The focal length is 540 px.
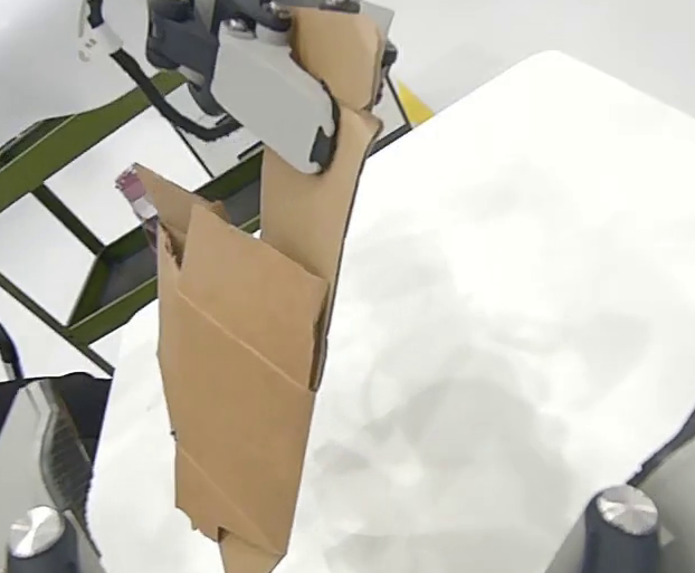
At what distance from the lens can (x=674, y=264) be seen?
31.9cm

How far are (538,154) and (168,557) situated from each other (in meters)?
0.439

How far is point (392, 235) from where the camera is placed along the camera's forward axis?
499mm

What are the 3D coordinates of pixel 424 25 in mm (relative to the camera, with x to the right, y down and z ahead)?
(301, -1039, 2222)

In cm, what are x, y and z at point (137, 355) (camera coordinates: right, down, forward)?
(-24.2, 7.9, 61.0)

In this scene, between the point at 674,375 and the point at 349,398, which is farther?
the point at 349,398

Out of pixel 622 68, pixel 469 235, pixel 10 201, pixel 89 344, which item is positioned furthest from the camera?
pixel 622 68

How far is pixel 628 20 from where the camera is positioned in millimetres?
1607

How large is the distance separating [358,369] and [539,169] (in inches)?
8.87

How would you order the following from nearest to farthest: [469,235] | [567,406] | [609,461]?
[609,461] < [567,406] < [469,235]

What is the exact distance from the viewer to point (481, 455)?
0.985 ft

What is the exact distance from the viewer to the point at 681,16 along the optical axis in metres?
1.497

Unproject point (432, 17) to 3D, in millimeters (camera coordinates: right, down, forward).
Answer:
(339, -1078, 2237)

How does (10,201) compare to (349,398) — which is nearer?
(349,398)

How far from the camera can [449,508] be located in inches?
11.31

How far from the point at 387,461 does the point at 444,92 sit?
63.12 inches

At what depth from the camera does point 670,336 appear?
0.288 m

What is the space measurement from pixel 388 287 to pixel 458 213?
0.090 meters

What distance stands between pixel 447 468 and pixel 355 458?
6.8 centimetres

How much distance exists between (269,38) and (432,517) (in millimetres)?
248

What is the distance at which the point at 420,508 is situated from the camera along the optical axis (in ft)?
0.973

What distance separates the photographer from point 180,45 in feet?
0.547
